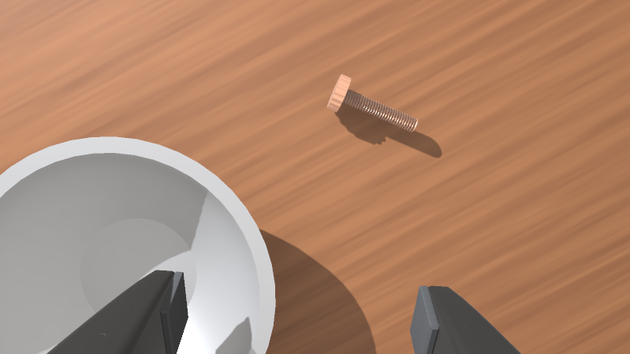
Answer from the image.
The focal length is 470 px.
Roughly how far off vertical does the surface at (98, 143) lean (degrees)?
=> 90°
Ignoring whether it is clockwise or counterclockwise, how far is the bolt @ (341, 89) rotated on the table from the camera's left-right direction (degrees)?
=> 23°
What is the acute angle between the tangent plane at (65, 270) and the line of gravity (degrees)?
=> 55°
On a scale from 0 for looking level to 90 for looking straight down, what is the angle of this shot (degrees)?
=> 84°
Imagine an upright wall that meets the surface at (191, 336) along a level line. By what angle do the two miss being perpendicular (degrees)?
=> 38°
